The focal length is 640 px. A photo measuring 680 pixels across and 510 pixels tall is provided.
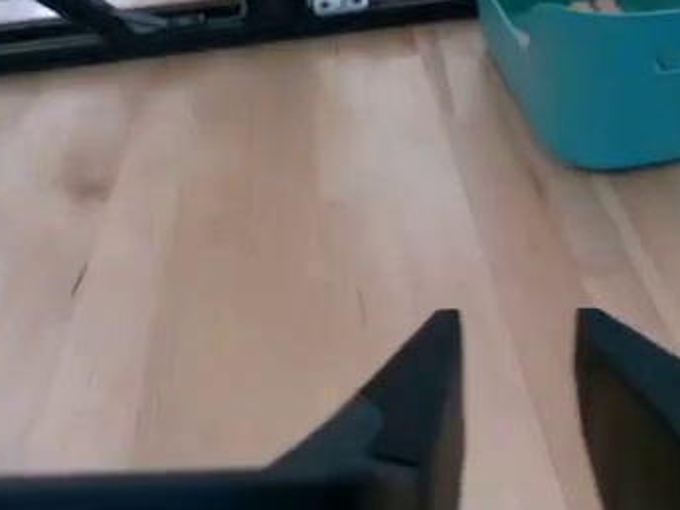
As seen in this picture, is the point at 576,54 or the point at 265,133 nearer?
the point at 576,54

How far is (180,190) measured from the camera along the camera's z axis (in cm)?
45.7

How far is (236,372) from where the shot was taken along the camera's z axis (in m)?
0.340

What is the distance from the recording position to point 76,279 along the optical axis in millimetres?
408

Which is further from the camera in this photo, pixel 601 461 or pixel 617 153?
pixel 617 153

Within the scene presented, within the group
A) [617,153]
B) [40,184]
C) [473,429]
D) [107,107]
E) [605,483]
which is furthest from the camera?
[107,107]

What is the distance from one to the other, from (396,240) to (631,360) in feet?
1.024

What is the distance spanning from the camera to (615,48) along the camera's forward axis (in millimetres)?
317

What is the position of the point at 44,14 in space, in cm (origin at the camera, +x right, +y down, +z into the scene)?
(-27.5, -22.8, 65.9)

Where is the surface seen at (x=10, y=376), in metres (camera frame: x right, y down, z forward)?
(-0.164, 0.062, 0.362)

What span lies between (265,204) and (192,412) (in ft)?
0.501

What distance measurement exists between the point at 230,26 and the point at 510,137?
11.36 inches

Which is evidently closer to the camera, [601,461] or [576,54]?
[601,461]

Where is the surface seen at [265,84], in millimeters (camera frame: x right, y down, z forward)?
(-59, -141, 548)

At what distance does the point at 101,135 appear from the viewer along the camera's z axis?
523mm

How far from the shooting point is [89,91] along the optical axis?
22.71 inches

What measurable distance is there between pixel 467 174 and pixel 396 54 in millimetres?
182

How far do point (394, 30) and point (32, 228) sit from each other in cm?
33.8

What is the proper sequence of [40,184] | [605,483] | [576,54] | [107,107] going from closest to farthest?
[605,483] < [576,54] < [40,184] < [107,107]

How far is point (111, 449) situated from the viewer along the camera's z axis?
1.050 ft

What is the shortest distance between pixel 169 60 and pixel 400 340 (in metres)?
0.389

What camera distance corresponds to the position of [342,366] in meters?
0.331

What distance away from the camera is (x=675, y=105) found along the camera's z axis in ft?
1.116
